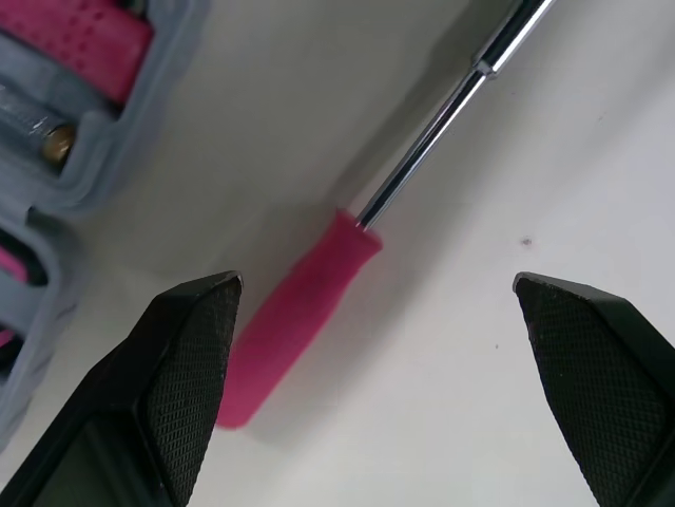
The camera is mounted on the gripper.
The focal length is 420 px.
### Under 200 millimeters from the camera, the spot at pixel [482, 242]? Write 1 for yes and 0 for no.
1

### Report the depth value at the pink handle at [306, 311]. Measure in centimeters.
12.7 centimeters

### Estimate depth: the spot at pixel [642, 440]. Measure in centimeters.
6.1 centimeters

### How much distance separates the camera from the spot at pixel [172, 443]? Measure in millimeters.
63 millimeters

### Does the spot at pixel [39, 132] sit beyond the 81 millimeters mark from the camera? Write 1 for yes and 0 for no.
1

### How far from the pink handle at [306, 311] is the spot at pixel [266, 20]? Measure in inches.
3.3 inches

